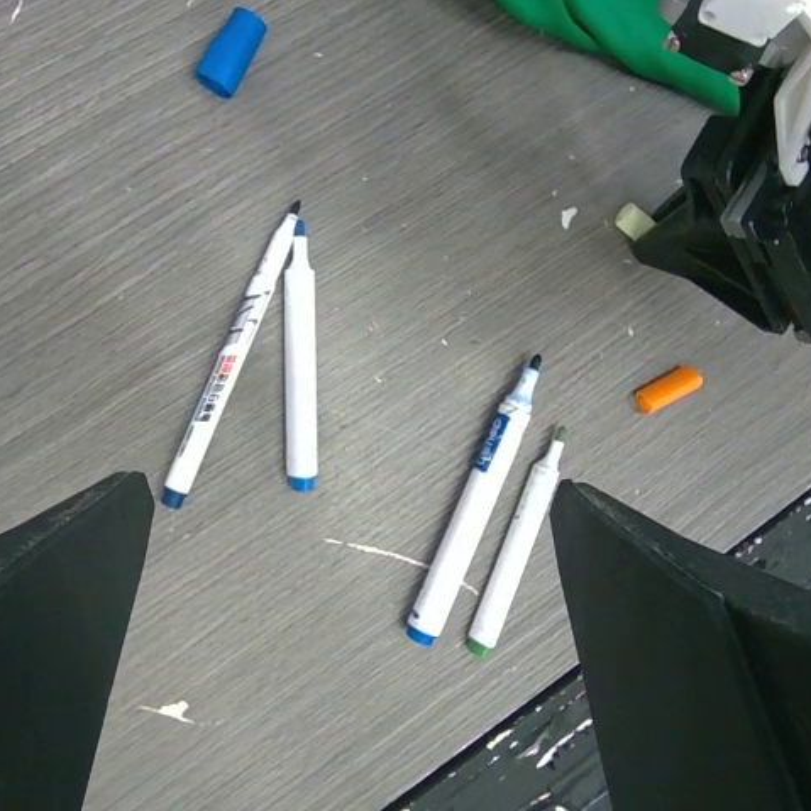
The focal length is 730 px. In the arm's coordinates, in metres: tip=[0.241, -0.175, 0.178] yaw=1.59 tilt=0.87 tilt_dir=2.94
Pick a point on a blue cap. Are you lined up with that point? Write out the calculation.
Blue cap: at (231, 49)
Where the gripper would land if lowered vertically: (253, 439)
Gap right in the image ≈ -0.011 m
Gap up in the image ≈ 0.151 m
Image right, in the arm's axes = (cos(yaw), sin(yaw)) = (cos(1.59), sin(1.59)) = (-0.019, 1.000)
Image up, in the arm's axes = (-sin(yaw), cos(yaw)) = (-1.000, -0.019)
Move = gap right × image right + gap up × image up = -0.011 × (-0.019, 1.000) + 0.151 × (-1.000, -0.019) = (-0.151, -0.014) m
New position = tip + move = (0.241, -0.175) + (-0.151, -0.014) = (0.090, -0.189) m
Distance to move = √((-0.151)² + (-0.014)²) = 0.152 m
Lined up (within 0.02 m)? 0.152 ≥ 0.02, so no
